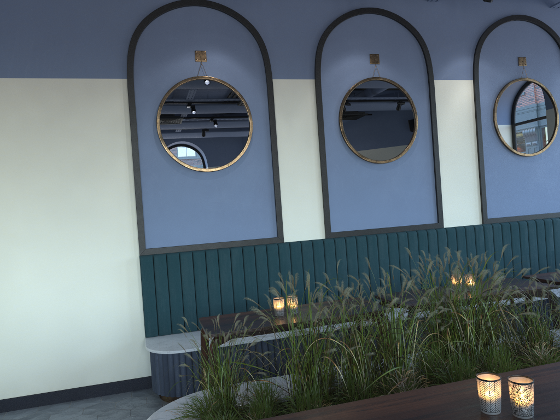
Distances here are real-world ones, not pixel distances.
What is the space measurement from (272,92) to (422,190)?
1.82 meters

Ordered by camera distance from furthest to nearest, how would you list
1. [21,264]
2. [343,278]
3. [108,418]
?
1. [343,278]
2. [21,264]
3. [108,418]

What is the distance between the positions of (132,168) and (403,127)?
266 cm

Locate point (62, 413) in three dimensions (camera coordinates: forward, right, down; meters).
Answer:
(3.78, -1.70, 1.59)

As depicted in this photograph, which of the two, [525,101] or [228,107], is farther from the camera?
[525,101]

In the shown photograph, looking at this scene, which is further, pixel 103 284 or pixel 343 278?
pixel 343 278

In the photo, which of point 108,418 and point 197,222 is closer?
point 108,418

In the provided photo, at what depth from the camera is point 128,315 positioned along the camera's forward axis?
4.17 m

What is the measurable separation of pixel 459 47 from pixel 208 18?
2.62 m

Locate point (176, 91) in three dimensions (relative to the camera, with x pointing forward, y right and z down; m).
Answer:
(4.28, -0.91, -1.04)

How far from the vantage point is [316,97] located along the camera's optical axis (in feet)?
15.2

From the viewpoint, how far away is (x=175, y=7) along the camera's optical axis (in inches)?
168

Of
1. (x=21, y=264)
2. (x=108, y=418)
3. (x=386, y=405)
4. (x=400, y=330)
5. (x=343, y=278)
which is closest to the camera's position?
(x=386, y=405)

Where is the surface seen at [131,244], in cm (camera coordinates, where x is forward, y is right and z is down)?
(418, -128, 29)

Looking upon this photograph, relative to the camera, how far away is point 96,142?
4.10 metres

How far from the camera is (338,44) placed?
15.5ft

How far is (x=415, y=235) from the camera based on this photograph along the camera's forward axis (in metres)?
4.84

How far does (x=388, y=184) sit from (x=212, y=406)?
122 inches

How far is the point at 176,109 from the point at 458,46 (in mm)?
3017

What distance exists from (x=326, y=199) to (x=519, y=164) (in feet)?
7.54

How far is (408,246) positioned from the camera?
4832 mm

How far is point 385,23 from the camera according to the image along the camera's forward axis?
4.85 metres

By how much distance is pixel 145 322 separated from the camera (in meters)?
4.13
